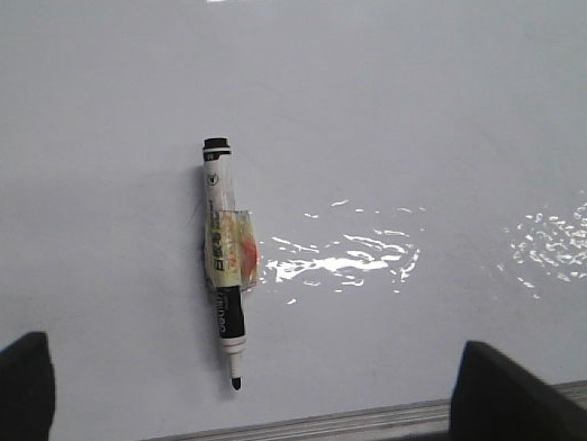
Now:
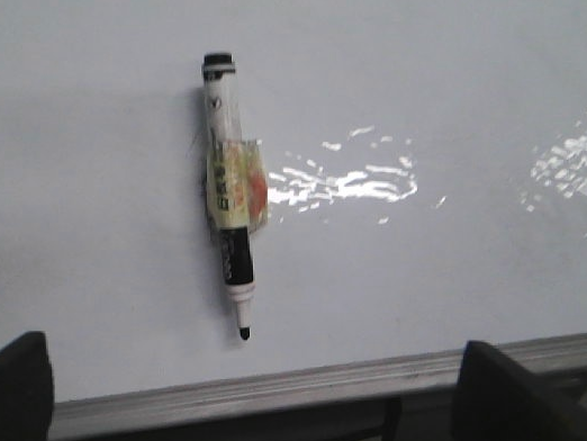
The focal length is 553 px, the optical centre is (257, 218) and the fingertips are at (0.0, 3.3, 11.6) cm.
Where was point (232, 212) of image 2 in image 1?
[226, 273]
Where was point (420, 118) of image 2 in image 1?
[387, 194]
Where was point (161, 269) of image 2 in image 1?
[164, 325]
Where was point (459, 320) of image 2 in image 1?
[427, 373]
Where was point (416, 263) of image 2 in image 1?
[389, 321]
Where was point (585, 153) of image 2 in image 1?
[532, 224]
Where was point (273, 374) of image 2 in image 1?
[263, 424]
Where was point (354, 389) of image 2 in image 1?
[336, 439]
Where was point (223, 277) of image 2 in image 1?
[218, 332]
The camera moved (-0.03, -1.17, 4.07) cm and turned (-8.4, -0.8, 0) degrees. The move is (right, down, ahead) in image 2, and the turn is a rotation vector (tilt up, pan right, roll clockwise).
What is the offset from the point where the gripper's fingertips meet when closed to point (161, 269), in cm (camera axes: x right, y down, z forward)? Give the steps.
In image 1: (164, 325)
Lens distortion: small
With the camera's turn undone = (164, 325) rotated by (8.4, 0.8, 0) degrees = (173, 242)
Disparity in y = 242 - 269 = -27 px
Pixels from centre = 242 - 218 = 24 px
Depth = (focal length * move down - pixels from centre * move ahead) / disparity = (553 * (-1.17) - 24 * 4.07) / (-27) = (-647.01 - 97.68) / (-27) = -744.69 / (-27) = 27.6 cm
Right of the camera = (x - centre x) * depth / focal length = (161 - 257) * 27.6 / 553 = -4.8 cm
Down from the camera = (y - centre y) * depth / focal length = (269 - 218) * 27.6 / 553 = 2.5 cm
From the fingertips = (right, down, depth) - fingertips = (-4.8, 2.5, 27.6) - (0.0, 3.3, 11.6) = (-4.8, -0.8, 16.0) cm
Between the fingers? no
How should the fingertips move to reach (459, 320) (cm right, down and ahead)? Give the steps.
In image 1: (427, 373)
Lens distortion: small
With the camera's turn undone = (427, 373) rotated by (8.4, 0.8, 0) degrees = (430, 289)
Disparity in y = 289 - 320 = -31 px
Pixels from centre = 289 - 218 = 71 px
Depth = (focal length * move down - pixels from centre * move ahead) / disparity = (553 * (-1.17) - 71 * 4.07) / (-31) = (-647.01 - 288.97) / (-31) = -935.98 / (-31) = 30.2 cm
Right of the camera = (x - centre x) * depth / focal length = (459 - 257) * 30.2 / 553 = 11.0 cm
Down from the camera = (y - centre y) * depth / focal length = (320 - 218) * 30.2 / 553 = 5.6 cm
From the fingertips = (right, down, depth) - fingertips = (11.0, 5.6, 30.2) - (0.0, 3.3, 11.6) = (11.0, 2.3, 18.6) cm
Between the fingers? no
